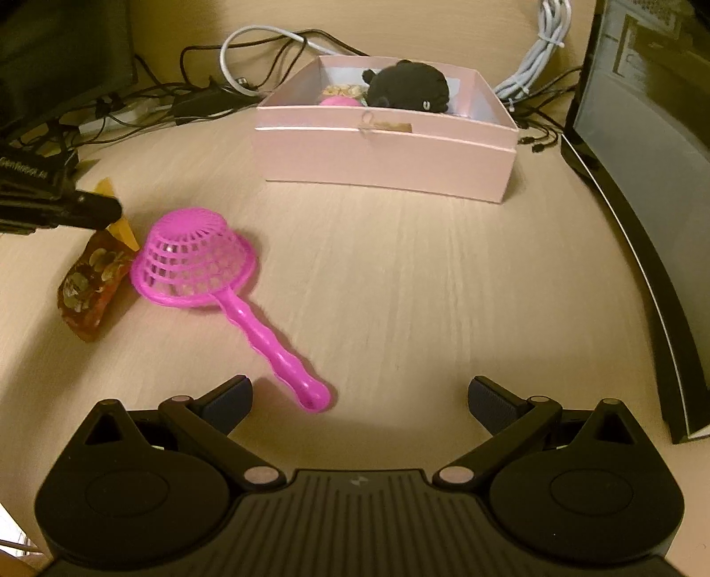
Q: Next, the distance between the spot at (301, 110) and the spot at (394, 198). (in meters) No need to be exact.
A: 0.10 meters.
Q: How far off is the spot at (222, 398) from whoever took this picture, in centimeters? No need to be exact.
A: 10 centimeters.
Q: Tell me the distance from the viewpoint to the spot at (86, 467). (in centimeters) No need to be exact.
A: 4 centimeters.
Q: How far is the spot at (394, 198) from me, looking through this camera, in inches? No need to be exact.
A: 10 inches.
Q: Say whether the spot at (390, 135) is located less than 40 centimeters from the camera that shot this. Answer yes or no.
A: Yes.
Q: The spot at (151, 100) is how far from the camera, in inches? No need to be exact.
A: 16 inches.
